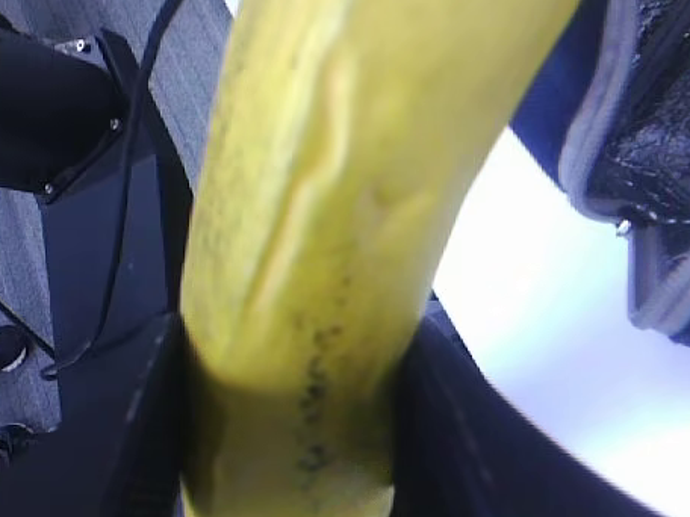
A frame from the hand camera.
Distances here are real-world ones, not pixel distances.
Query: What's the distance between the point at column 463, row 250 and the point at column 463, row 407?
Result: From the point at column 463, row 250 to the point at column 463, row 407 it is 29.1 centimetres.
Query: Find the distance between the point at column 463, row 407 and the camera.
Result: The point at column 463, row 407 lies at roughly 9.1 centimetres from the camera.
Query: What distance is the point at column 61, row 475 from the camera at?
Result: The z-distance from the camera to the point at column 61, row 475 is 7.5 centimetres.
